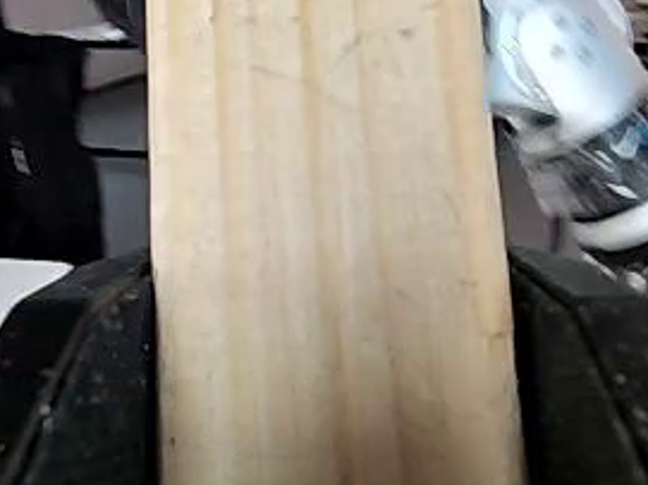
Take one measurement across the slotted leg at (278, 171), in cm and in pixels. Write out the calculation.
Physical size ≈ 3.8 cm
Edges: (152, 174), (494, 166)
Size in the image = √((494 - 152)² + (174 - 166)²) = 342 px
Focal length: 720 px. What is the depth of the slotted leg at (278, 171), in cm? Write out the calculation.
Distance from the camera = focal length × physical size / size in the image = 720 × 3.8 / 342 = 8.0 cm
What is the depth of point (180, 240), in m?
0.08
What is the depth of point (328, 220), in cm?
7.8
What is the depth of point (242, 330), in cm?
7.8
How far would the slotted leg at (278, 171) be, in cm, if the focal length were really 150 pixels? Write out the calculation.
Distance from the camera = focal length × physical size / size in the image = 150 × 3.8 / 342 = 1.7 cm
